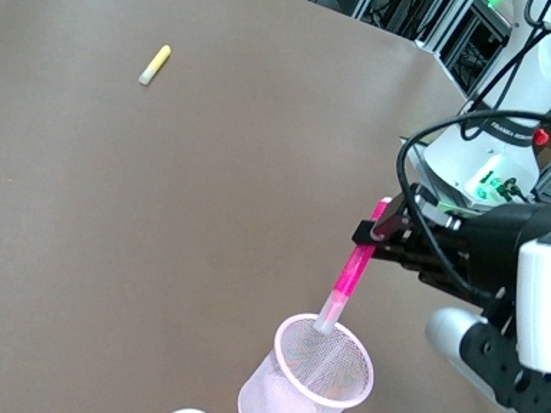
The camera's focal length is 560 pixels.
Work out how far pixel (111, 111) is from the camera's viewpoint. About 30.1 in.
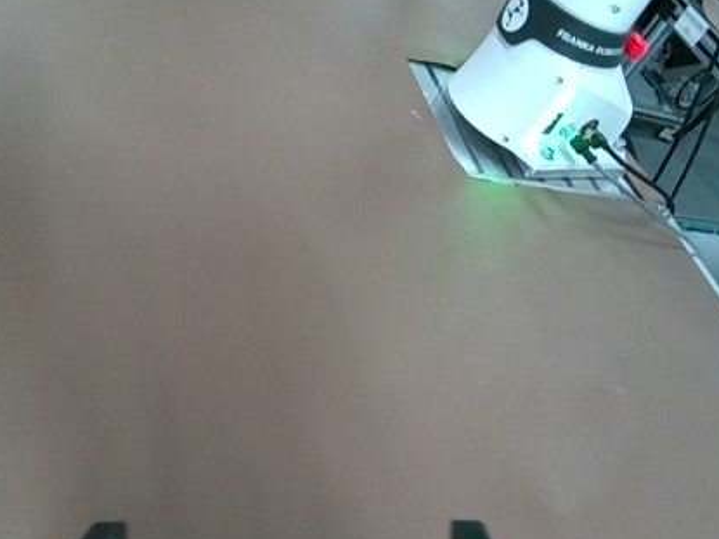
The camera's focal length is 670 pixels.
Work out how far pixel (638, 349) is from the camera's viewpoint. About 23.0 in.
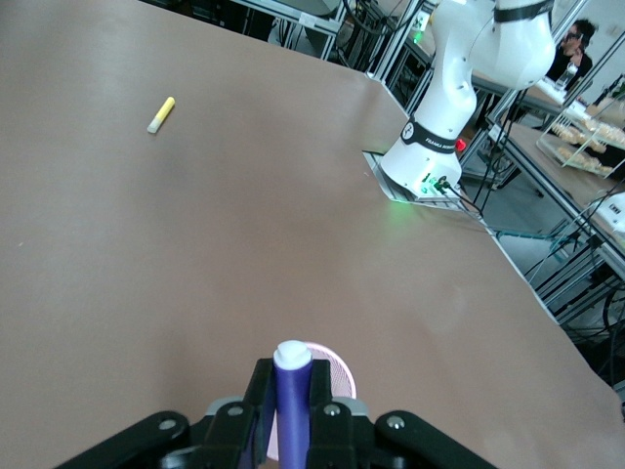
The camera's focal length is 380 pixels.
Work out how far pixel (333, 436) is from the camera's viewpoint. About 4.0 in.
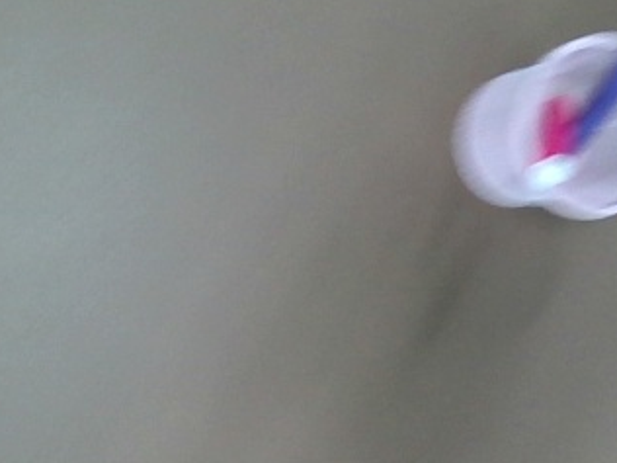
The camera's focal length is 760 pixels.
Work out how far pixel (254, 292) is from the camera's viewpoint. About 17.5 in.
